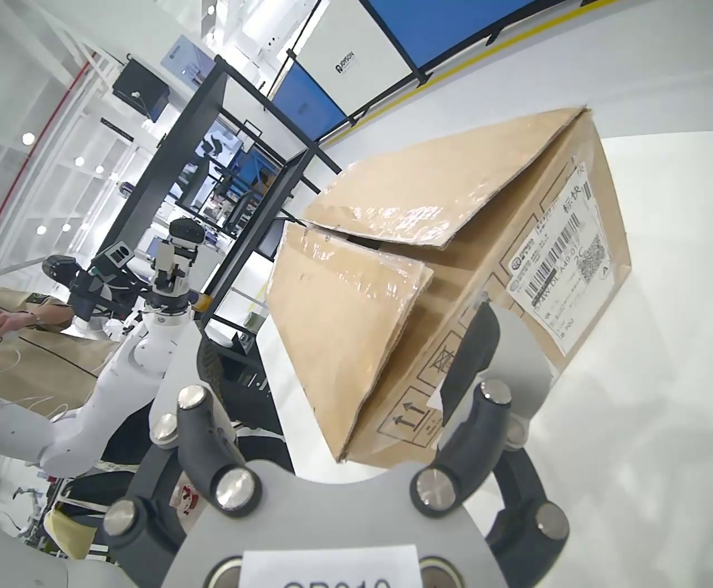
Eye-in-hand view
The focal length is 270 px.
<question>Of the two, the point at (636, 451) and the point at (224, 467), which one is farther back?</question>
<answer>point at (636, 451)</answer>
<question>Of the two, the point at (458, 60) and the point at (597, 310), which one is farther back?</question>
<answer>point at (458, 60)</answer>
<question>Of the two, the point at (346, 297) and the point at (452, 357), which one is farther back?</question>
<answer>point at (346, 297)</answer>
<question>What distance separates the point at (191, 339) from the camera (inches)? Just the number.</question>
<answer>3.8</answer>
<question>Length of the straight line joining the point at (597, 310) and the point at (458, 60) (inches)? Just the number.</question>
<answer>117.3</answer>
